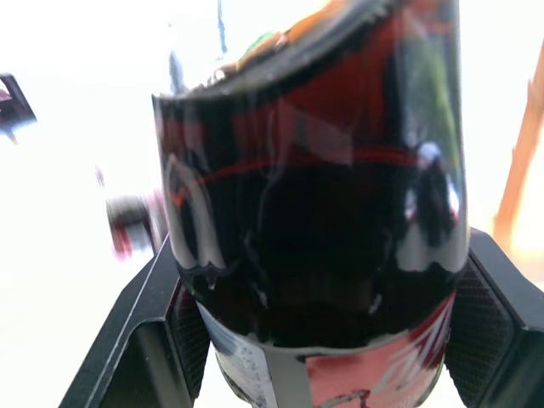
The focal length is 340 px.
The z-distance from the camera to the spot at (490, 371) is 0.059 m.
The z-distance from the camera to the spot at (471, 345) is 0.063 m.
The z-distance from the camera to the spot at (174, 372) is 0.063 m.
